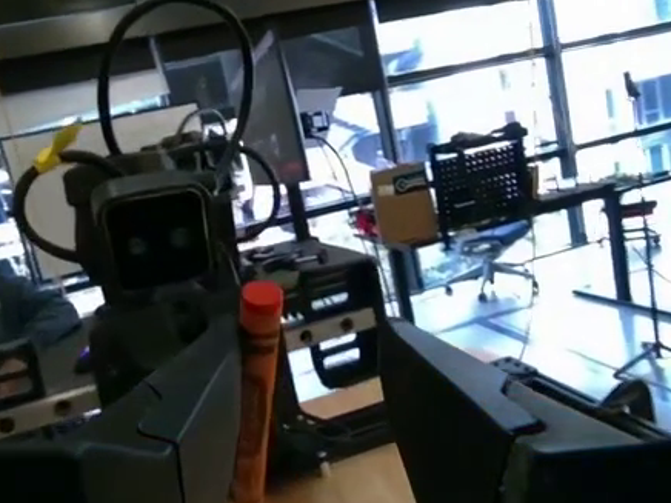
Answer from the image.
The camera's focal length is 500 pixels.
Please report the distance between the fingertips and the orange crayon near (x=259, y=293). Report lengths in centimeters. roughly 1.8 centimeters
